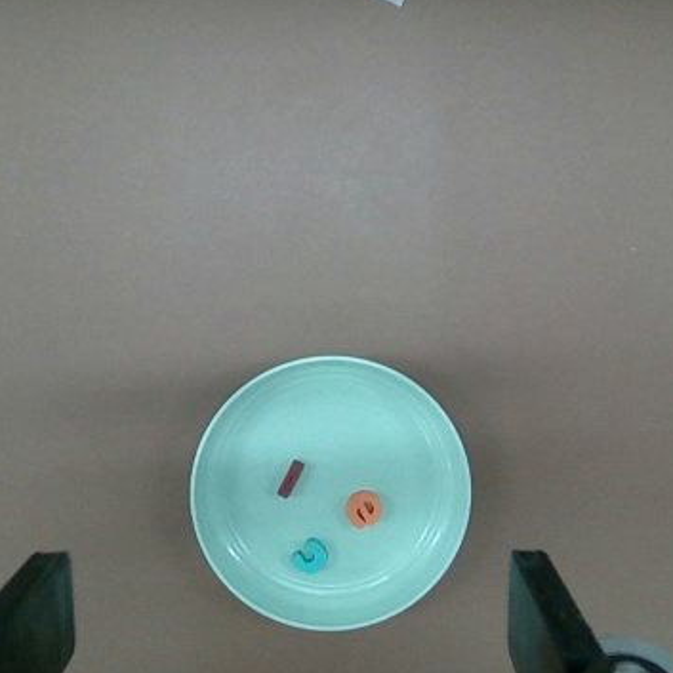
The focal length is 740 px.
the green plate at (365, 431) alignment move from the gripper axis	Right 1.1 inches; down 2.9 inches
